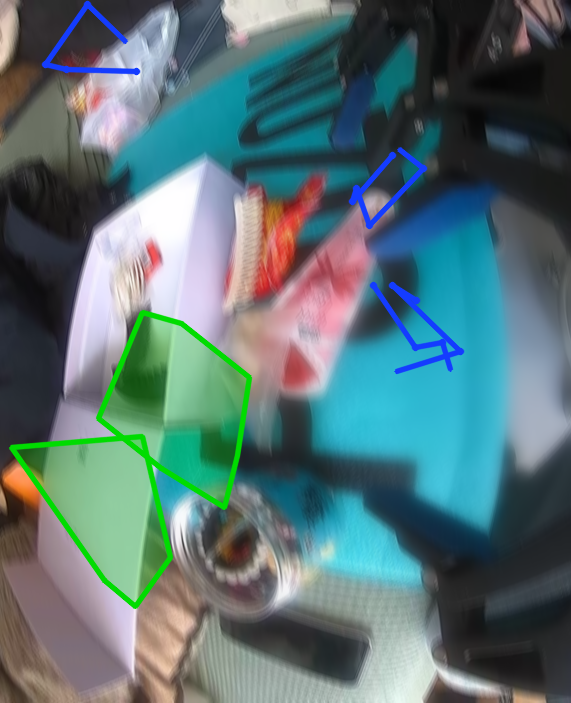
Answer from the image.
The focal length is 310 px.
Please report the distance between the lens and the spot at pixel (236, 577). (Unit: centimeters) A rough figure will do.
about 14cm
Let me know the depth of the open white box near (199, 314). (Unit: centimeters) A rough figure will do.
about 22cm
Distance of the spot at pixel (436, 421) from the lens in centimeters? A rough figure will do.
about 16cm
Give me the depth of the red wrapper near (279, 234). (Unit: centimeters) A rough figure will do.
about 19cm
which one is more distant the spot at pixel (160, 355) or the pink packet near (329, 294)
the spot at pixel (160, 355)
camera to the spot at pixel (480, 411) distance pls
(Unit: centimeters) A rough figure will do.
about 14cm
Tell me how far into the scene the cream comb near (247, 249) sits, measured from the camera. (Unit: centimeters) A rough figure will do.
about 22cm
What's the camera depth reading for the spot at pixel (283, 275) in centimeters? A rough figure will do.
about 23cm
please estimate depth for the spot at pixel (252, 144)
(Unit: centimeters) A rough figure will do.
about 29cm
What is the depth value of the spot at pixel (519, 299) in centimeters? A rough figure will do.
about 47cm
